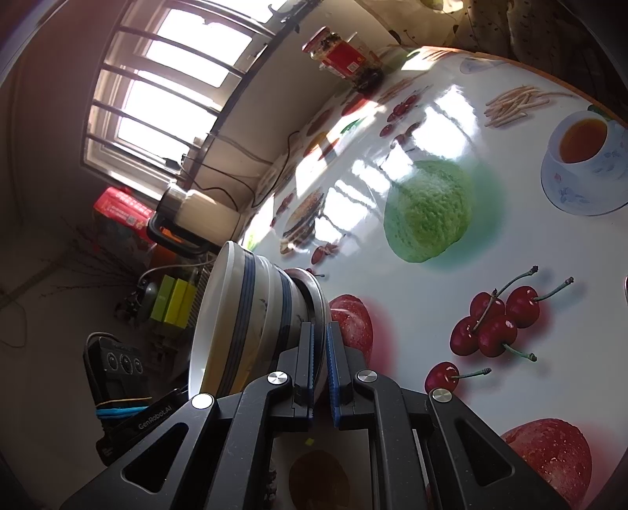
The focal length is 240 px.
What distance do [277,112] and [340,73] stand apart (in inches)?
12.00

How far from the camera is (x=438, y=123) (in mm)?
161

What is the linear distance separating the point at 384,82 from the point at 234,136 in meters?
0.48

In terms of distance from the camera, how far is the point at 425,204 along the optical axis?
0.15 m

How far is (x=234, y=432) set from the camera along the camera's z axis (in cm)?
5.1

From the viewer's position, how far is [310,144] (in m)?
0.44

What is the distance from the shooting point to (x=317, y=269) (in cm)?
23.1

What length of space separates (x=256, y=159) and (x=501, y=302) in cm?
72.9

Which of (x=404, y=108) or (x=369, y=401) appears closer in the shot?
(x=369, y=401)

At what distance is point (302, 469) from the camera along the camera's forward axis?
0.432 ft

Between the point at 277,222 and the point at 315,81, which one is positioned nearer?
the point at 277,222

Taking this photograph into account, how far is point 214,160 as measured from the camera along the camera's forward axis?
66.6 cm

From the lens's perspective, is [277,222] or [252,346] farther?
[277,222]

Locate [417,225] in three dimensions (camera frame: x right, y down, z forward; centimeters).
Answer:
(6.9, -2.7, 14.9)

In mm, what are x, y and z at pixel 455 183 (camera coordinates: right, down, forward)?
(93, -54, 131)

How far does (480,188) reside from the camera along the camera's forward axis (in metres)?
0.11

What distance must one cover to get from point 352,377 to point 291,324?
0.158ft
